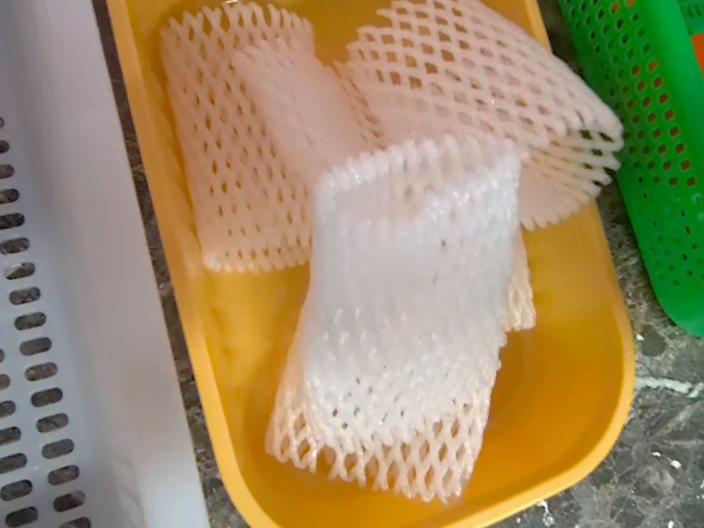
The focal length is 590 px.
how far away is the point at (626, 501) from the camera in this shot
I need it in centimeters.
28.1 cm.

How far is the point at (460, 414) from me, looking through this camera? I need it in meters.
0.209 m.

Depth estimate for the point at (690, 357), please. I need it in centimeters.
30.2 cm.

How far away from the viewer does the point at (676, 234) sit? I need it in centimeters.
25.9 cm.

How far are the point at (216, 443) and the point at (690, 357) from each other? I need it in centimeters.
25.4 cm.

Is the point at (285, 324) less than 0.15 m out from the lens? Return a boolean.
False

